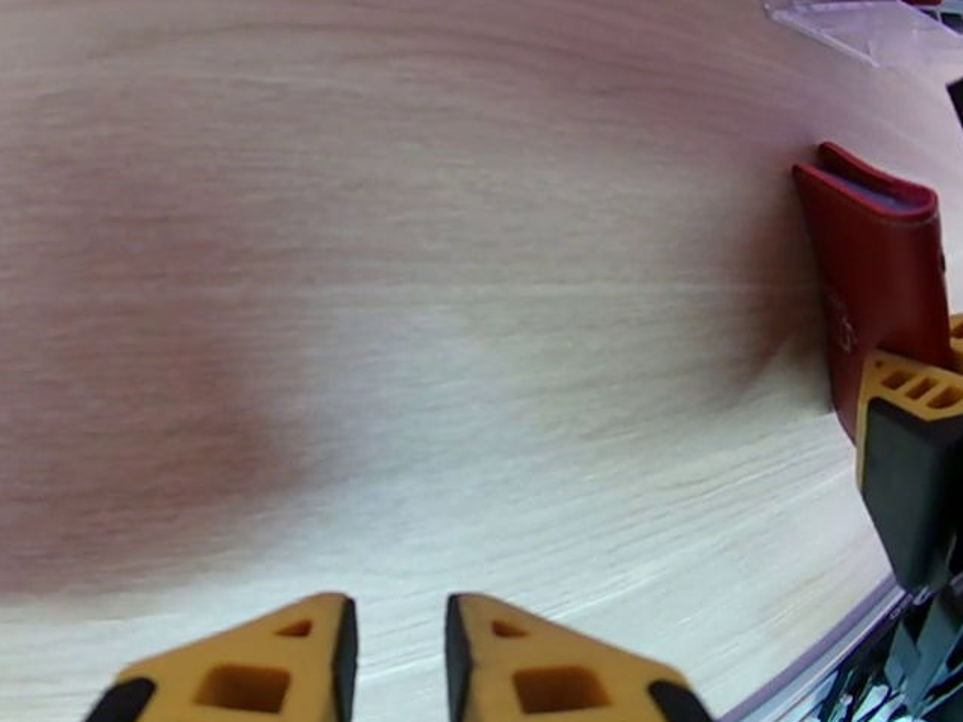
Checking alignment with the card holder seen at [880, 285]: does the arm go left or right? Answer: right
Estimate depth: the card holder seen at [880, 285]. In mm, please. Roughly is fine. Write numbers in words. Answer: one hundred forty millimetres
The card holder seen at [880, 285]: how far above or below the gripper axis, as the wrist camera sees it? In mm, please. Roughly is fine. Write numbers in words. Answer: twenty-four millimetres up
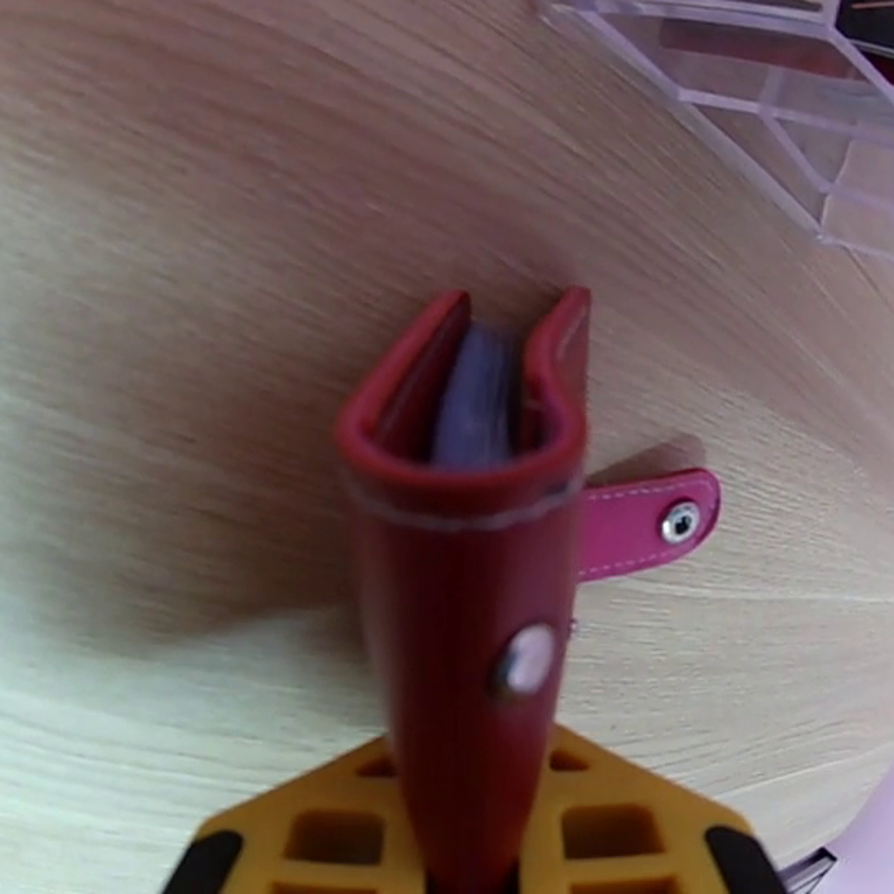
Estimate depth: the dark-red card holder seen at [474, 619]. In mm, please. Roughly is fine. Write numbers in words. Answer: forty-six millimetres
The dark-red card holder seen at [474, 619]: how far above or below the gripper axis, as the wrist camera sees it? In mm, please. Roughly is fine. Write numbers in words. Answer: fifty millimetres up
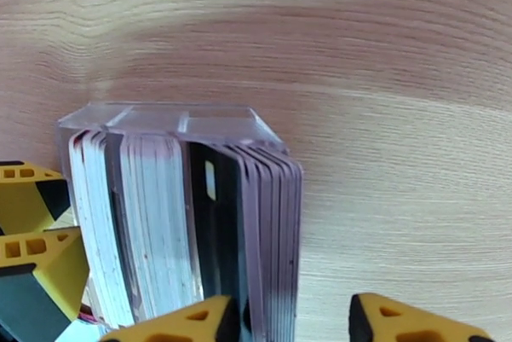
Estimate depth: the packed credit cards seen at [269, 231]. In mm, please. Roughly is fine. Write numbers in words. Answer: eighty-six millimetres
The packed credit cards seen at [269, 231]: how far above or below the gripper axis, as the wrist camera sees it? In mm, please. Roughly is fine. Write numbers in words. Answer: twenty-four millimetres up
